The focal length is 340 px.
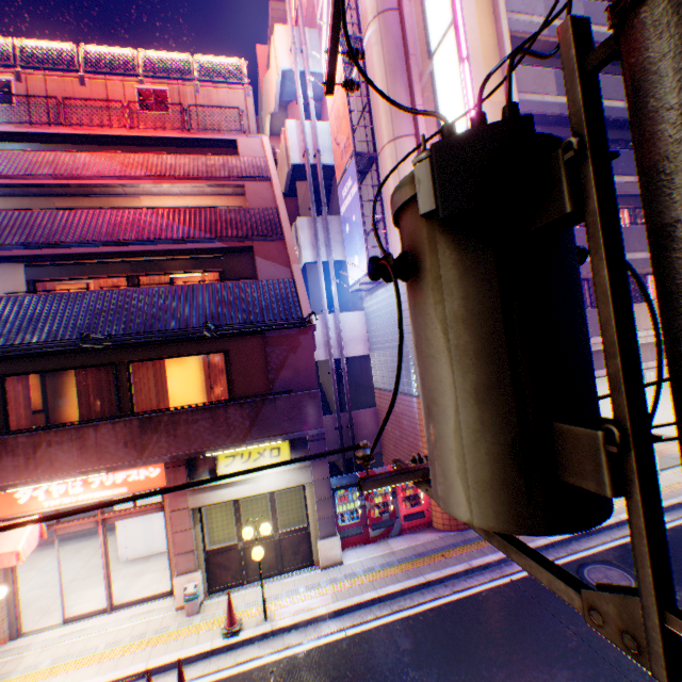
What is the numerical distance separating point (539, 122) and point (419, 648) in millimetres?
18712

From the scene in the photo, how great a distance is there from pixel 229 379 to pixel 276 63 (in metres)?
16.0

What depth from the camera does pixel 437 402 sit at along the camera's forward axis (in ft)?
5.21

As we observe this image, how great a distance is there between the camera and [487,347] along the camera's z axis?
1.40 m

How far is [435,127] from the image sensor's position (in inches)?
475

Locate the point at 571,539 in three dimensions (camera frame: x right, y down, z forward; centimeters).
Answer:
(705, 607, 1042)

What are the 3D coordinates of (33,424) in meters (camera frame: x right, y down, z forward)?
(-8.45, 2.30, 9.37)

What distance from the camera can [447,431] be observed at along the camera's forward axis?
60.9 inches

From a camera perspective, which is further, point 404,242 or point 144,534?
point 144,534

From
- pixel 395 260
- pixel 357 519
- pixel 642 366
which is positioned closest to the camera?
pixel 395 260

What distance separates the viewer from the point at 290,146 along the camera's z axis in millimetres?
15891

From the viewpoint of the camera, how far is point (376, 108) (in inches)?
490

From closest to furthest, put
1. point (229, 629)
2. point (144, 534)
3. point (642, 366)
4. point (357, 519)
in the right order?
point (229, 629) → point (357, 519) → point (144, 534) → point (642, 366)

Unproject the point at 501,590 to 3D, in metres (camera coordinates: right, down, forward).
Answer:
(4.13, 6.44, 8.79)

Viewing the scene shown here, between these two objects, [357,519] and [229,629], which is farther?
[357,519]

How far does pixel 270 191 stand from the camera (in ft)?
44.1

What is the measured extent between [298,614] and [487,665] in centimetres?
436

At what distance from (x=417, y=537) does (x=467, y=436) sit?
461 inches

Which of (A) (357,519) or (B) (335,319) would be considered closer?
(A) (357,519)

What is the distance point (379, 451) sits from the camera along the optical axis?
16062mm

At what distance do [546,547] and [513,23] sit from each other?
18.4 metres

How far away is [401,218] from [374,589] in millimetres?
10342

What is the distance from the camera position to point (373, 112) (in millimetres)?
12758
